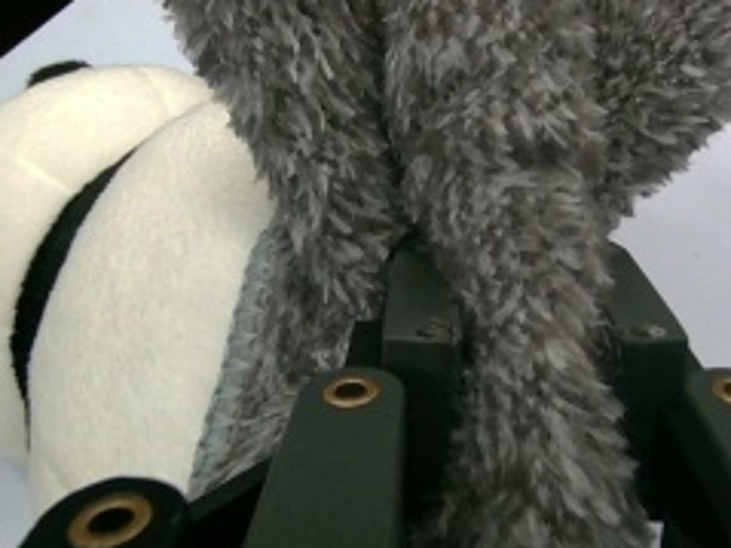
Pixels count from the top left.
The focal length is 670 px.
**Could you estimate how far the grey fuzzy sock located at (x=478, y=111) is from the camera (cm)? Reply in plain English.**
The estimated depth of the grey fuzzy sock located at (x=478, y=111) from the camera is 8.5 centimetres.

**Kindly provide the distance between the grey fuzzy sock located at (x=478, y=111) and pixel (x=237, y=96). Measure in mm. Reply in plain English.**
Between the grey fuzzy sock located at (x=478, y=111) and pixel (x=237, y=96), the distance is 35 millimetres.

